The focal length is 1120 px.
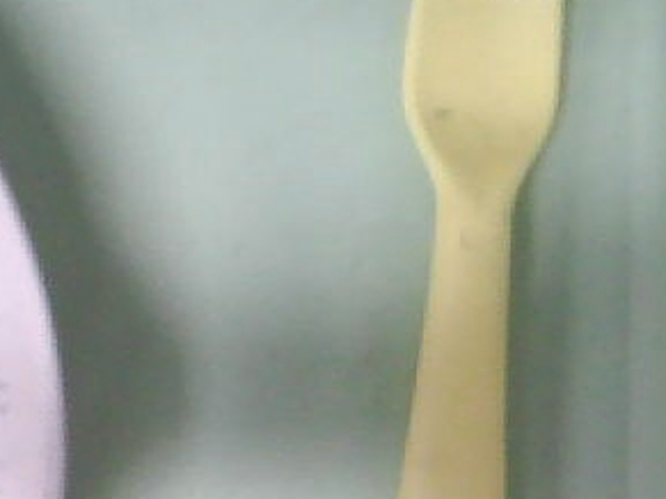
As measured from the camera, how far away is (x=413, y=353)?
7.47 inches

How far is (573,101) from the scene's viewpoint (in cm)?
19.0

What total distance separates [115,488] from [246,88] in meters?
0.071

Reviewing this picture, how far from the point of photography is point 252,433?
19.0 centimetres

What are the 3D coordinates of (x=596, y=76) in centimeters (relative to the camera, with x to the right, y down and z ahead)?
(4.4, -2.9, 19.0)

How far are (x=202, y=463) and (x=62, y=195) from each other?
5.0cm

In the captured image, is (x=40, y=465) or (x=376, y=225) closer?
(x=40, y=465)

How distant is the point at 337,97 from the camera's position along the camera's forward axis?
0.190 meters

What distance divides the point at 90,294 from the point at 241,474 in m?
0.040

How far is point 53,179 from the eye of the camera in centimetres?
19.1

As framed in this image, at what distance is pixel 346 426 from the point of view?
19.0 centimetres

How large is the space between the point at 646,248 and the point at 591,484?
0.135 ft

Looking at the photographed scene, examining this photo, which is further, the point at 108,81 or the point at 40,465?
the point at 108,81

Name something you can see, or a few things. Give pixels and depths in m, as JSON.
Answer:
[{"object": "fork", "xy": [468, 259], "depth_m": 0.184}]

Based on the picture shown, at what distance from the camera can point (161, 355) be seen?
0.190 metres

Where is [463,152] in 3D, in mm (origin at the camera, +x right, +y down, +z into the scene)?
(21, -16, 185)

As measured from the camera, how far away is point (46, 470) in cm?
16.6
